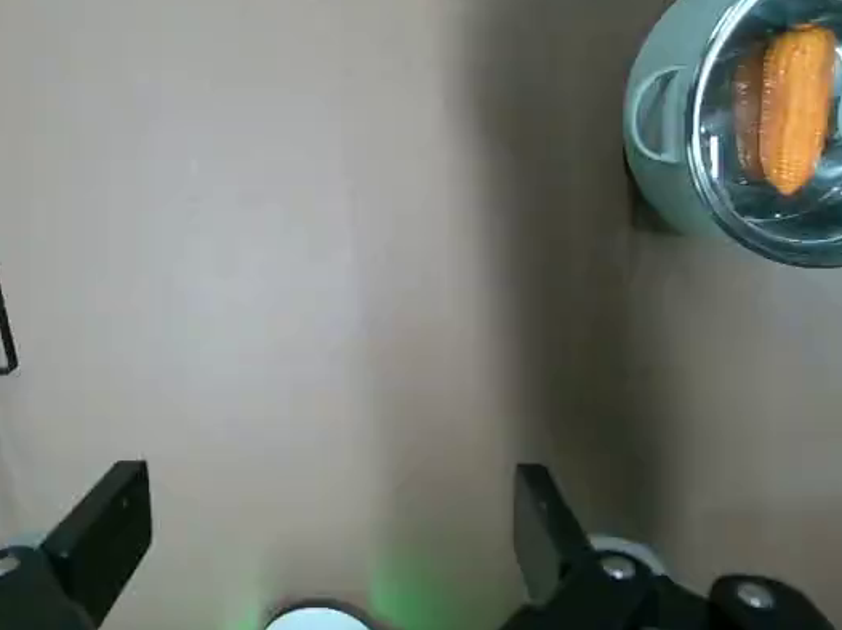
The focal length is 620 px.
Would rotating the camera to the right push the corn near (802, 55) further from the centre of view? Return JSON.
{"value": "no"}
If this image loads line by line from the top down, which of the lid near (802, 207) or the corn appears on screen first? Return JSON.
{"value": "the corn"}
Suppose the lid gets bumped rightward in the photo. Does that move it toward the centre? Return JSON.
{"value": "no"}
